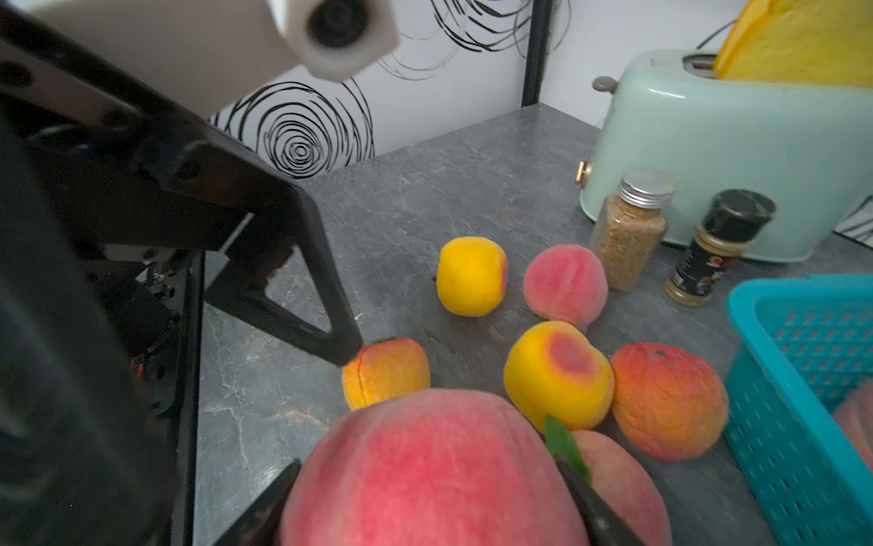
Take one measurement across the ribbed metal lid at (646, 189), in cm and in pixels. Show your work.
True size: about 3.6 cm
Opposite edges: (643, 208), (651, 169)
Apparent size = sqrt((651 - 643)^2 + (208 - 169)^2) = 40 px
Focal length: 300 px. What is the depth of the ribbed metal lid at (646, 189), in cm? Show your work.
Depth = focal length * true size / apparent size = 300 * 3.6 / 40 = 27.0 cm
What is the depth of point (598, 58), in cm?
58.9
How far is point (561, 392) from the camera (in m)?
0.208
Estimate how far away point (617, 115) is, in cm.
31.9
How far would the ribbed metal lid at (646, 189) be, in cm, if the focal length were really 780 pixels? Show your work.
Depth = focal length * true size / apparent size = 780 * 3.6 / 40 = 70.2 cm
